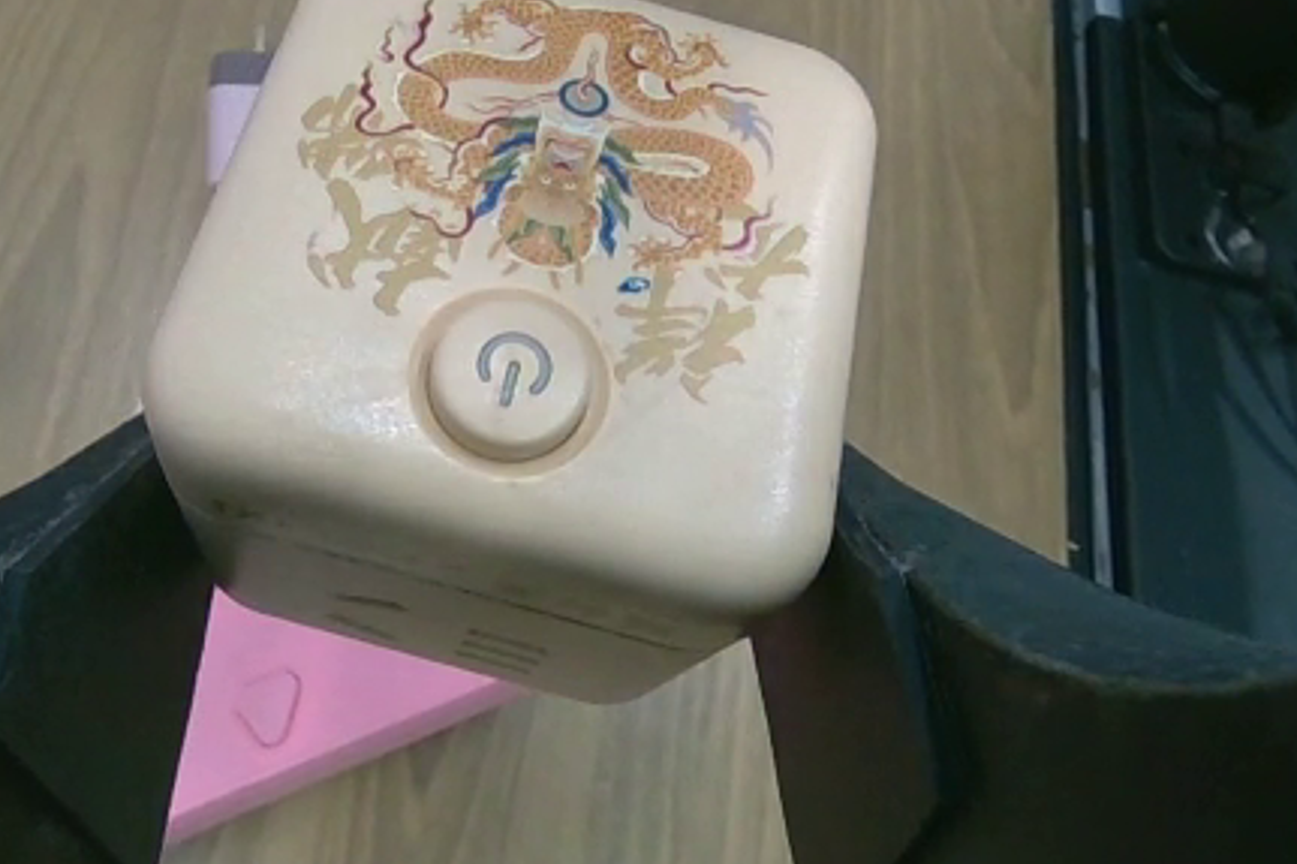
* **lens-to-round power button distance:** 3.6 inches
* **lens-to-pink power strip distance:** 10.5 inches
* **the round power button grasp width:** 0.5 inches
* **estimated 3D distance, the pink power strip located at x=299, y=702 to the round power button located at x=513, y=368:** 7.9 inches
